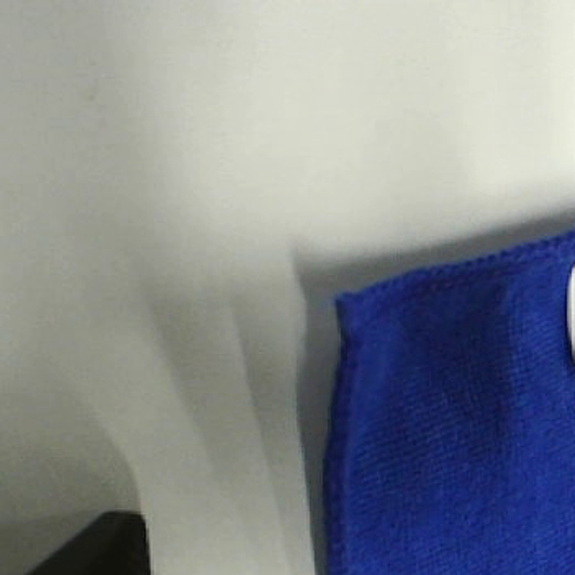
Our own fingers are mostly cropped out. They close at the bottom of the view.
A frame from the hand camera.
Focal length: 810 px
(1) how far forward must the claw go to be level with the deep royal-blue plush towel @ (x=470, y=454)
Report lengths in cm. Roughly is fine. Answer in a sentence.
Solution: Only counting the approach direction, the deep royal-blue plush towel @ (x=470, y=454) is forward of the fingertip plane by 3 centimetres.
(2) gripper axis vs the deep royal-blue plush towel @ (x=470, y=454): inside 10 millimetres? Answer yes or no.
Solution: No
